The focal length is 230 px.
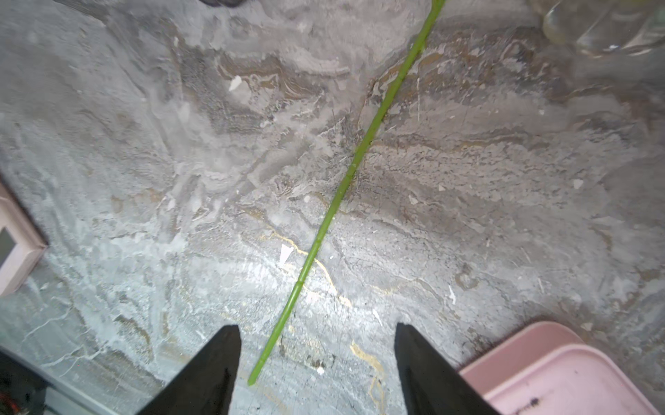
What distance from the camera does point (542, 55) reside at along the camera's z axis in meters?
0.144

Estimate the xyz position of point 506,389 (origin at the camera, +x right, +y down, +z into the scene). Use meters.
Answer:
(0.112, 0.103, 0.138)

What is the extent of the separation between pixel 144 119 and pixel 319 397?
0.895 feet

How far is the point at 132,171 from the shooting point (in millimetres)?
216

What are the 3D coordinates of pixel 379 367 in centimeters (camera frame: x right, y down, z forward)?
(4.7, 12.0, 18.3)

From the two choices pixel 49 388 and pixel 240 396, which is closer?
pixel 240 396

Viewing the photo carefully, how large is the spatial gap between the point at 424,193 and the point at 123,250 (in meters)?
0.277

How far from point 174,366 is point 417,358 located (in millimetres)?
248

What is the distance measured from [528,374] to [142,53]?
1.176ft

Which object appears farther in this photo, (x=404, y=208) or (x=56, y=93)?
(x=56, y=93)

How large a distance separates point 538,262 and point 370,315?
11.9 cm

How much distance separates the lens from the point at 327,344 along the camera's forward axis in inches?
7.49

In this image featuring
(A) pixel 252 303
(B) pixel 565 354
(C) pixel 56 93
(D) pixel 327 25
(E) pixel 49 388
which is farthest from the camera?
(E) pixel 49 388

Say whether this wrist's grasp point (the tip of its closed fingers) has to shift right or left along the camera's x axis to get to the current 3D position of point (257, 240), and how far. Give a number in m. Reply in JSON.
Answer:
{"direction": "left", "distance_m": 0.052}

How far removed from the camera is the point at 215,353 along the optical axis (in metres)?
0.076

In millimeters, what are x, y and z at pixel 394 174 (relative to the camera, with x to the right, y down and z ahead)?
(54, -21, 168)

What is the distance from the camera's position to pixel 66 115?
8.93 inches

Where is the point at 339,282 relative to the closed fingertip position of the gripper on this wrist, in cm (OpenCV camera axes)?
(1.6, 0.7, 8.8)

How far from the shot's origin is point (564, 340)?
0.135 meters

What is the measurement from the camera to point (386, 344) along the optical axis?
180mm

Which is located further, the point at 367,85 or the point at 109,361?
the point at 109,361

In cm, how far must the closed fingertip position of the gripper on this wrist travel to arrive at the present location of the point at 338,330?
10.3

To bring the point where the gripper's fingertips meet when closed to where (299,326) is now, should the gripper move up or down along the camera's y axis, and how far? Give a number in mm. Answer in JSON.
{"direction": "down", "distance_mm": 44}

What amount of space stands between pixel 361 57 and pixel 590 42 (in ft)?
0.442

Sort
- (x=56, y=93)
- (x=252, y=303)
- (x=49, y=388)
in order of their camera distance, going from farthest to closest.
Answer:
(x=49, y=388)
(x=56, y=93)
(x=252, y=303)

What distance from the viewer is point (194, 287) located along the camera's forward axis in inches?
8.35

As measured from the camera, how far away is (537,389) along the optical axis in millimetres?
133
